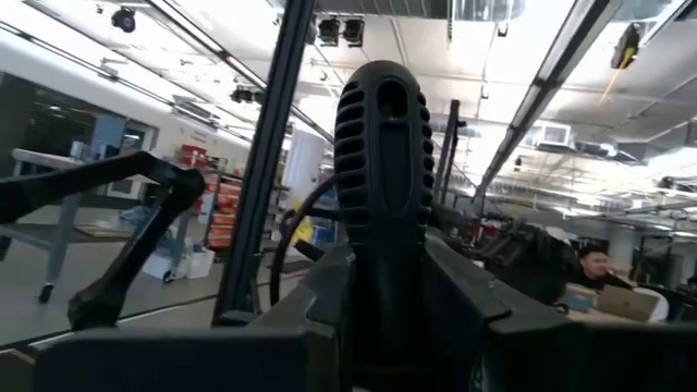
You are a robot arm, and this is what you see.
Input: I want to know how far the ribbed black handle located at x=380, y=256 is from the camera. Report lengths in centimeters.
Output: 8.8 cm
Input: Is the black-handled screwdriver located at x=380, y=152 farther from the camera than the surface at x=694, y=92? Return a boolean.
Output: false
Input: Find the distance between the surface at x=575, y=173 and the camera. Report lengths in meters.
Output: 4.892 m
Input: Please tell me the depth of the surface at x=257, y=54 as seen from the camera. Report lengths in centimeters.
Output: 433.6 cm
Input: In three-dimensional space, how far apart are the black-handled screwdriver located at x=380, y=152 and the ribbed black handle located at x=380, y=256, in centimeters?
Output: 2.6 cm
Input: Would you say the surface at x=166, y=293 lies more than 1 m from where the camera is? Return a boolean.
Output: true
